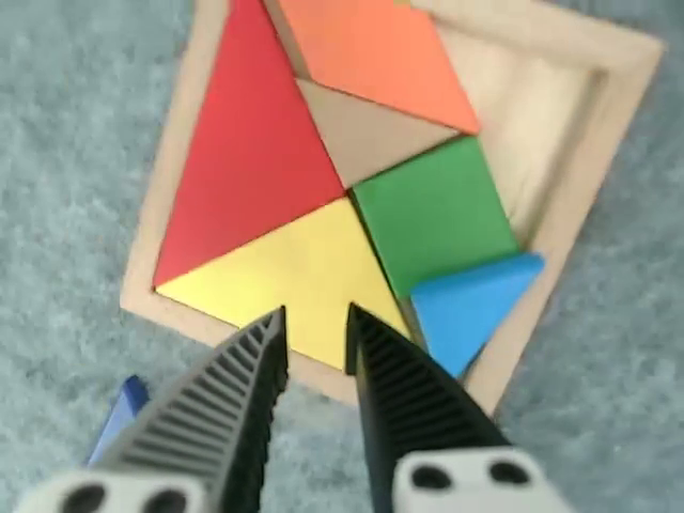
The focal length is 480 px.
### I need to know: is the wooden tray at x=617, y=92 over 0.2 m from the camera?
Nope.

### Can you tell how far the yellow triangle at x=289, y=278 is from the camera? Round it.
0.15 m.

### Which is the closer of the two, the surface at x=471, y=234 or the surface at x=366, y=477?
The surface at x=471, y=234.

